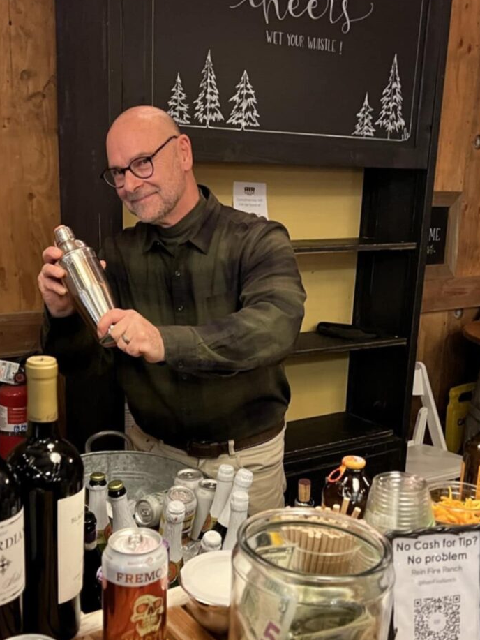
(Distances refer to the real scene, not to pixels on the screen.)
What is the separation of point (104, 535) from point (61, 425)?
4.69 feet

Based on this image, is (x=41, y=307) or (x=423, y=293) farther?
(x=423, y=293)

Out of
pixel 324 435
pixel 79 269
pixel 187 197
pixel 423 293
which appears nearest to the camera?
pixel 79 269

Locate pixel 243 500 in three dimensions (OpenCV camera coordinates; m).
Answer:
(0.01, 0.31, 1.25)

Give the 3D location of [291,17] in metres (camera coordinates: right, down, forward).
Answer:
(0.16, -0.96, 2.41)

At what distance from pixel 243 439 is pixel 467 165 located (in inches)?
84.5

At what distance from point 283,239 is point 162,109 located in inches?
20.9

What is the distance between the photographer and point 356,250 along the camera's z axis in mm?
2876

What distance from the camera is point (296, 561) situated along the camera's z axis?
840mm

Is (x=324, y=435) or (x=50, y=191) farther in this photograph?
(x=324, y=435)

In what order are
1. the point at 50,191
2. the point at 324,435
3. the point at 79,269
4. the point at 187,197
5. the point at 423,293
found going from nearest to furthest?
1. the point at 79,269
2. the point at 187,197
3. the point at 50,191
4. the point at 324,435
5. the point at 423,293

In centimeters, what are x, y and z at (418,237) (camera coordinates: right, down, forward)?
(70, -32, 295)

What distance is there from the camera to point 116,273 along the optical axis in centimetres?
210

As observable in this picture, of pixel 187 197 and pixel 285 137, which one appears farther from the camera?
pixel 285 137

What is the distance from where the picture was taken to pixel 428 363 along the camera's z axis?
3721 millimetres

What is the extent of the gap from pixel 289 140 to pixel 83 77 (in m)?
0.69

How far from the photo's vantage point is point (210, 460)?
6.80 feet

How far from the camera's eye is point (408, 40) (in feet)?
8.92

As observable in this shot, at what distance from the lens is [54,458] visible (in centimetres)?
83

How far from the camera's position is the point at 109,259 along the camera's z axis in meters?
2.11

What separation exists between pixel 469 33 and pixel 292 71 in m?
1.41

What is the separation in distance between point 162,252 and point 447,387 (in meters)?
2.25

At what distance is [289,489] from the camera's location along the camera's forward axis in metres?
2.71
